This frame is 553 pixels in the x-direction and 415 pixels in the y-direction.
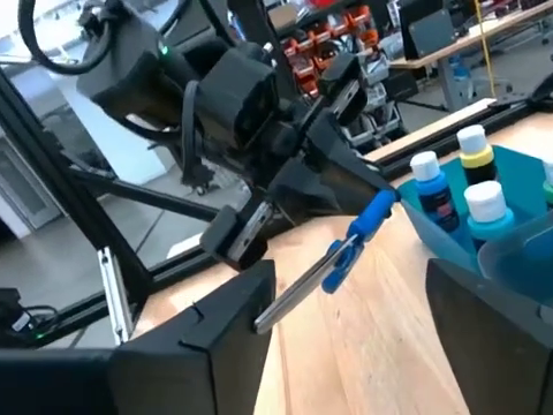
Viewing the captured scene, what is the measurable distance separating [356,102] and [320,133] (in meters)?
0.071

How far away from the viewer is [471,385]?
78 mm

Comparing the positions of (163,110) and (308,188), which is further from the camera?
(163,110)

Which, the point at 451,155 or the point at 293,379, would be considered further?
the point at 451,155

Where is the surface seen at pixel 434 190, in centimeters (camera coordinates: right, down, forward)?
(16.3, -1.7, 36.9)

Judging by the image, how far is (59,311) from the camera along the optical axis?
2.325 ft

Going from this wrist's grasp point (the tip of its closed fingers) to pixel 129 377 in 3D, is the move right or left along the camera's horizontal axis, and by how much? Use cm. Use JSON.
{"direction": "left", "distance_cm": 3.7}

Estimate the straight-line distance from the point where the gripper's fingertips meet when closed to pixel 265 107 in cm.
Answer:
18.0

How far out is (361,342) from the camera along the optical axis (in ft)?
1.090

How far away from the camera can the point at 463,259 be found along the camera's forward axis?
0.929 ft

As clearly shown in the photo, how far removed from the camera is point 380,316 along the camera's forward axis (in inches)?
13.82

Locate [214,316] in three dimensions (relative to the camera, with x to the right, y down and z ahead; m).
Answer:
(-0.011, 0.020, 0.071)

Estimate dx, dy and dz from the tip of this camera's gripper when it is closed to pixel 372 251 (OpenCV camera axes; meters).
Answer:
(0.097, 0.036, 0.344)

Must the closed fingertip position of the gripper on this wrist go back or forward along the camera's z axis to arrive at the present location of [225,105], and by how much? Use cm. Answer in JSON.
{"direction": "forward", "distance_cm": 12.8}

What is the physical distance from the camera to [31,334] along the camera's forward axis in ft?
2.220

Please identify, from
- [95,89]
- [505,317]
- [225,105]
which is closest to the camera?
[505,317]

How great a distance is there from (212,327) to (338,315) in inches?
13.18

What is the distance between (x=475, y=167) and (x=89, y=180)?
52.6 centimetres

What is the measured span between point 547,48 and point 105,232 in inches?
165.28

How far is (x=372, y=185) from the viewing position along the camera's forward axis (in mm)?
240

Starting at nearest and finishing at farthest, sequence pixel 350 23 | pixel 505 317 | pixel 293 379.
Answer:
pixel 505 317
pixel 293 379
pixel 350 23

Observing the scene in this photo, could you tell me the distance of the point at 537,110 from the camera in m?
0.575

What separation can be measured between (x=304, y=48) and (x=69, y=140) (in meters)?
3.733

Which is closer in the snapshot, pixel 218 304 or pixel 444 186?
pixel 218 304

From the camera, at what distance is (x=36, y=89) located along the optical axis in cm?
450.4

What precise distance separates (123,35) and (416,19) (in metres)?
2.043

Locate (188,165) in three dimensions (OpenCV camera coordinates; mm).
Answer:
(-59, -29, 262)
